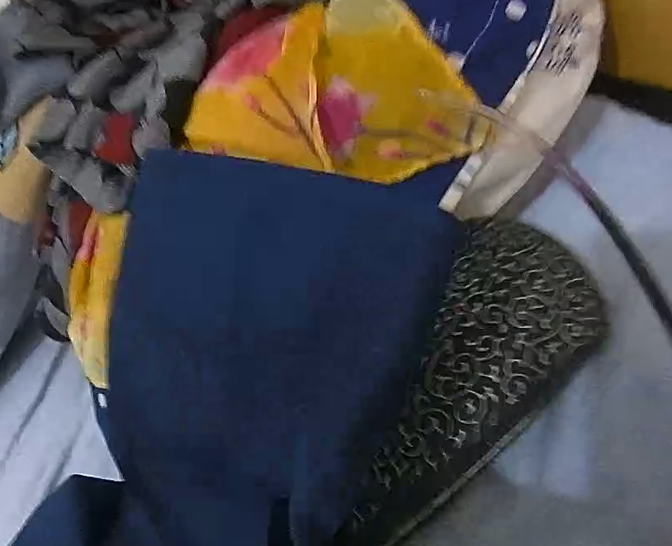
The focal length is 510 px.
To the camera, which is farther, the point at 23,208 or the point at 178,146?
the point at 23,208

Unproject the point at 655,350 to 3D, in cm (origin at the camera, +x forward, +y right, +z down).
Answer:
(14.5, 10.8, 2.0)

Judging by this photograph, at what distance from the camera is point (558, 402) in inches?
5.84

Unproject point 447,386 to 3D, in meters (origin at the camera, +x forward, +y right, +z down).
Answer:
(0.134, 0.031, 0.030)

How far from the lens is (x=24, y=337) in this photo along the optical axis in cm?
41.7

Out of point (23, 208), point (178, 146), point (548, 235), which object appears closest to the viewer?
point (548, 235)

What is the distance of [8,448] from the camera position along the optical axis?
313mm

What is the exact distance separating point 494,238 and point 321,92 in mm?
76

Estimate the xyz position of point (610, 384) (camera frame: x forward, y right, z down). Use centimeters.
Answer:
(14.5, 9.0, 3.2)

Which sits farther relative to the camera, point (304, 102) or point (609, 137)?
point (609, 137)

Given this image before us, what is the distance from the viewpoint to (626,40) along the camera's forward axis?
0.217 m

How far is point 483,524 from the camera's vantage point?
0.132 m

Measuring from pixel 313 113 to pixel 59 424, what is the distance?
27.0cm

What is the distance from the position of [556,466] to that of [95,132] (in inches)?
9.36

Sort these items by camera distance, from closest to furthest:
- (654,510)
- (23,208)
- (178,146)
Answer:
(654,510), (178,146), (23,208)

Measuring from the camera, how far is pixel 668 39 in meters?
0.197

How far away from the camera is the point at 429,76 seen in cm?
17.0

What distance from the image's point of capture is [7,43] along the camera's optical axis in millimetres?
278

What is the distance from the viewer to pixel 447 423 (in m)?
0.130

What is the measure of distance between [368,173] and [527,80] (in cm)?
7.6

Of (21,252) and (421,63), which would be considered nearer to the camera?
(421,63)

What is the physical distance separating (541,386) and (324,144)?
100 mm
